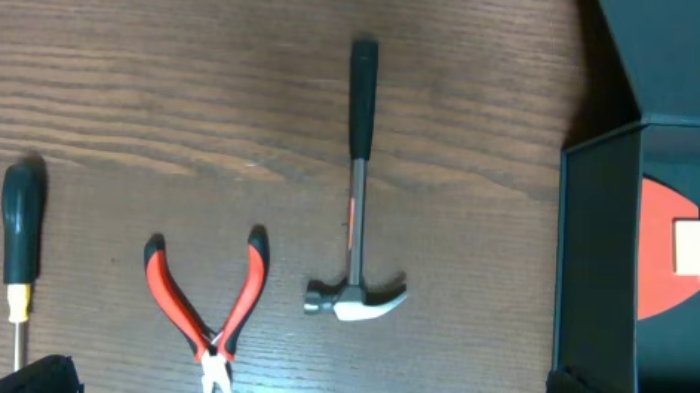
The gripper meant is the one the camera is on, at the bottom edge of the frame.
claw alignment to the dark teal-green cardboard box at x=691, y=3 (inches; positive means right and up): 9.0, 2.4
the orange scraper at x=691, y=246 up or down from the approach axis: down
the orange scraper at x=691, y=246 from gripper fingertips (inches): 12.0
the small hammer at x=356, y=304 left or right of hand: right
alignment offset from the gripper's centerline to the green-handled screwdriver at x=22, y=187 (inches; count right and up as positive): -7.2, -1.7
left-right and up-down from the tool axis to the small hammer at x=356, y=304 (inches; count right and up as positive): 1.1, -4.4
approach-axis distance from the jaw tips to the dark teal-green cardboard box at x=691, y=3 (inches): 9.6
